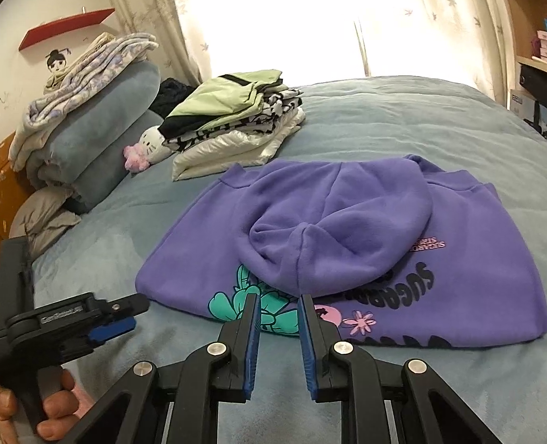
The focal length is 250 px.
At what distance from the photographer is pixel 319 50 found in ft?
4.053

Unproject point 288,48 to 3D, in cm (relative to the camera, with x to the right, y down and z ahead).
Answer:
(9.4, -113.2, 128.8)

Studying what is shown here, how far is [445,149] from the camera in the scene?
16.20 inches

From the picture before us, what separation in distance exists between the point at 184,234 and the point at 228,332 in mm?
298

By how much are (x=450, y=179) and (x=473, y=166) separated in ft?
0.385

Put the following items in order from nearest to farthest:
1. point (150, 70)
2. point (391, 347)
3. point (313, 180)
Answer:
point (391, 347) < point (313, 180) < point (150, 70)

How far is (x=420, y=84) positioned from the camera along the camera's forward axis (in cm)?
83.1

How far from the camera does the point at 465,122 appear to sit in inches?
19.68

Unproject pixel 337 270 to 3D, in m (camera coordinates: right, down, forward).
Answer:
(0.058, 0.043, 0.214)

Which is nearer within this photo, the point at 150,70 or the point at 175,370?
the point at 175,370

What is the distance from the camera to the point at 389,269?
0.212 meters

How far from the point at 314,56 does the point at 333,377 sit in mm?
1662

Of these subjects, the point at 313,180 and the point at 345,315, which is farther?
the point at 313,180

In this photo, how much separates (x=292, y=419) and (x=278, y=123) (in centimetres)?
61.9

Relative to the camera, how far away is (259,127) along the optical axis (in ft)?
1.807

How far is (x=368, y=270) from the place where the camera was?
20.9 centimetres

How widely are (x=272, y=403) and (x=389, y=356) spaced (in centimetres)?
10.7

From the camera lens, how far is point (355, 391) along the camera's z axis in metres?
0.053

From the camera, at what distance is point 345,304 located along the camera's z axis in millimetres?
210

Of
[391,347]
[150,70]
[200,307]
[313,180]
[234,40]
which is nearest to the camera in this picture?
[391,347]

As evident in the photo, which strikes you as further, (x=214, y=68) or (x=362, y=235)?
(x=214, y=68)

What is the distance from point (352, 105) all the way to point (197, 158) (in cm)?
51.1

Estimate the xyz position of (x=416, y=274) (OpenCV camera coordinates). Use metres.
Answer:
(0.146, 0.051, 0.213)
